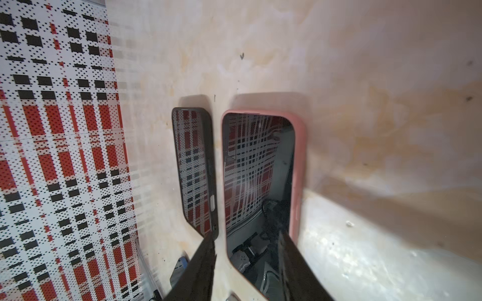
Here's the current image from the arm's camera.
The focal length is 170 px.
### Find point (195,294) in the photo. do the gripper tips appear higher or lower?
Higher

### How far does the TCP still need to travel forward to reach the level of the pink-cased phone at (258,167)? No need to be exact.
Approx. 5 centimeters

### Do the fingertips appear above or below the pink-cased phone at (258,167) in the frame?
Below

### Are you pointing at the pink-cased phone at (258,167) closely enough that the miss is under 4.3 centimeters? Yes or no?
Yes

